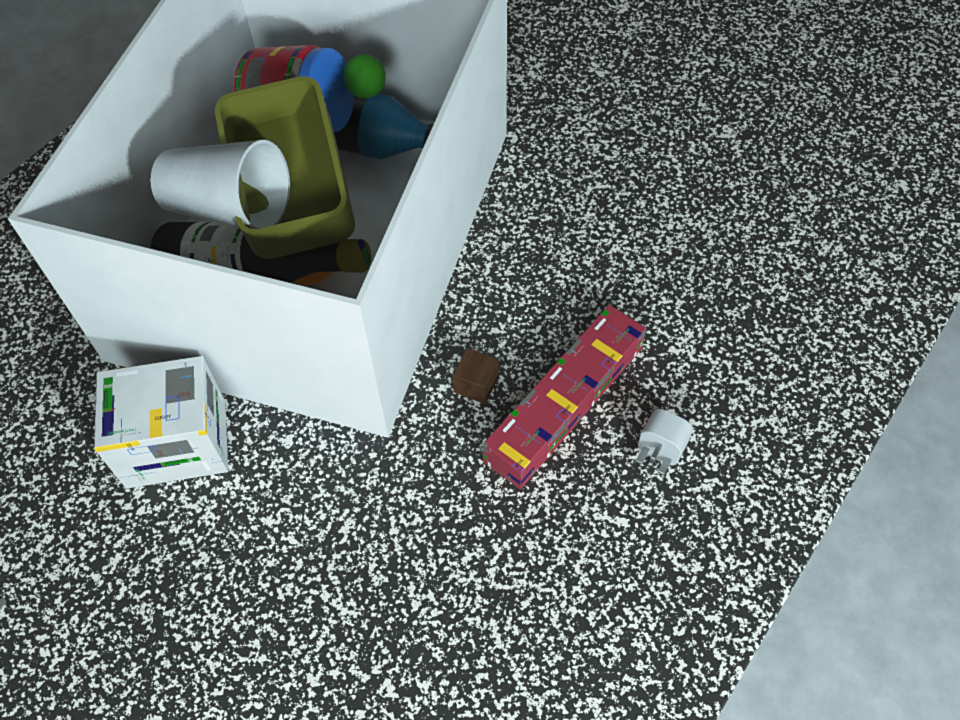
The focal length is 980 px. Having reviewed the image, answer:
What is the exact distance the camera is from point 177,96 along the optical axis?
3.213ft

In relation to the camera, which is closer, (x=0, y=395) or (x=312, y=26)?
(x=0, y=395)

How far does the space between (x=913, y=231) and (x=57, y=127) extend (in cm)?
166.7

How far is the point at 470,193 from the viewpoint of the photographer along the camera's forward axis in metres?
1.01

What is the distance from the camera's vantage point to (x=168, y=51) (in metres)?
0.94

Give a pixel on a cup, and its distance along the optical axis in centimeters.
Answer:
(216,179), 82.9 centimeters

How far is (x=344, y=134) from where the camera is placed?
1.06 m

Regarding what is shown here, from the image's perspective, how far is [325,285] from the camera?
3.322 feet

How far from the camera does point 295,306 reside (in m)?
0.77

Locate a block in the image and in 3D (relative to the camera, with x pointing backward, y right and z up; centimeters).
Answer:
[476, 375], at (-91.9, -0.3, -1.4)

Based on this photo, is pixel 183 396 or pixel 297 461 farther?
pixel 297 461

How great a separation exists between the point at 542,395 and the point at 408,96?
0.41 meters

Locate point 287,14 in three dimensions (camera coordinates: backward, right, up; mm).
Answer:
(-1057, -207, 372)

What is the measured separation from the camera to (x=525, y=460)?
86.7 cm

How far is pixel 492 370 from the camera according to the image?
92.1cm

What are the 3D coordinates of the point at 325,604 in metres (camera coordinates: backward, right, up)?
(-0.843, -0.132, -0.210)

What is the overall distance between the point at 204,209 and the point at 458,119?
9.40 inches

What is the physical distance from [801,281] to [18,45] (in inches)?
72.46

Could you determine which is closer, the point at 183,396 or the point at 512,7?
the point at 183,396
